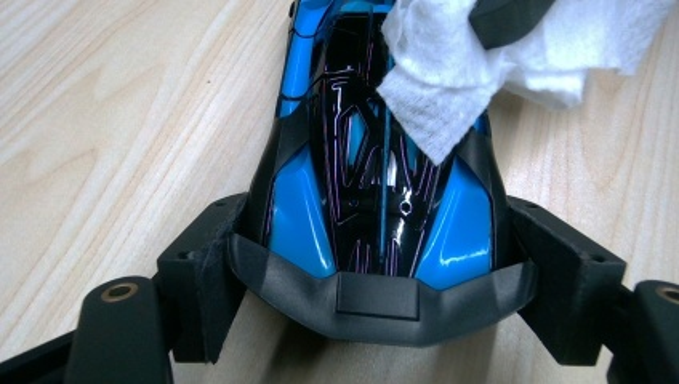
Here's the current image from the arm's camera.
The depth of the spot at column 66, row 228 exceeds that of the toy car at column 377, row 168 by 3.3 centimeters.
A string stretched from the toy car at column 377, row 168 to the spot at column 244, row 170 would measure 5.9 centimeters.
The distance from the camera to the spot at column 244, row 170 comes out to 11.9 centimeters.
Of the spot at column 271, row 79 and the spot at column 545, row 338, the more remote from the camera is the spot at column 271, row 79.
